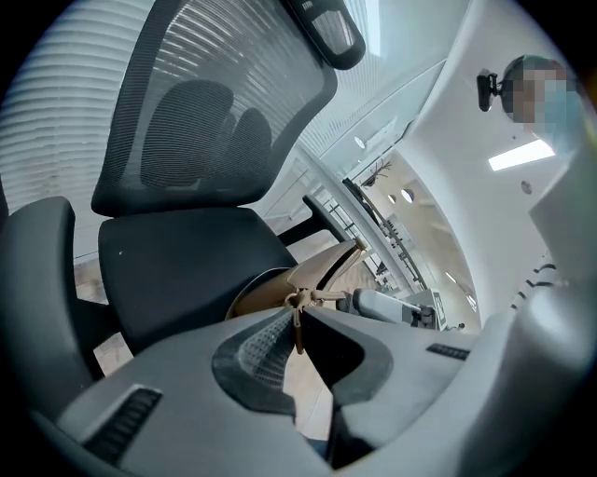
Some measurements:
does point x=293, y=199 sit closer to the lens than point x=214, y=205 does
No.

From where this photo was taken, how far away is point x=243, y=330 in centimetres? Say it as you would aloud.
Seven centimetres.

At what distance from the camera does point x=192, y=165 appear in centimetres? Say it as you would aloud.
Twenty-four centimetres.

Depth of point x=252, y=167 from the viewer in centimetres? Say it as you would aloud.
Thirty-seven centimetres.

